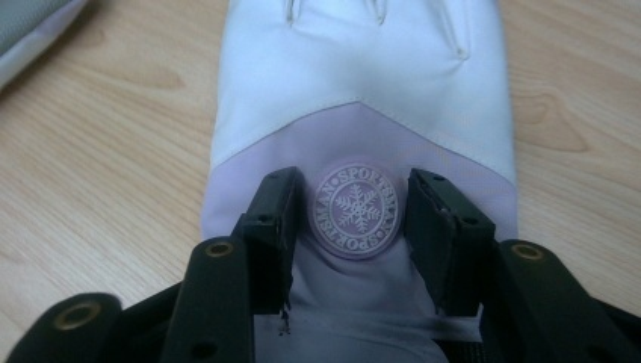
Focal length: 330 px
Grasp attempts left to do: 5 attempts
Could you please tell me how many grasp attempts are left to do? There are 5 grasp attempts left to do.
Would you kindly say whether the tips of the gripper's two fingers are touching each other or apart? The tips of the two fingers are apart, one on either side of the round badge.
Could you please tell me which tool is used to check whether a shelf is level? A spirit level
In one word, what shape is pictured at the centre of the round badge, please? Snowflake
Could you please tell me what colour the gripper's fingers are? The gripper's fingers are black.
narrower than 11 millimetres, the round snowflake badge located at [356, 209]? no
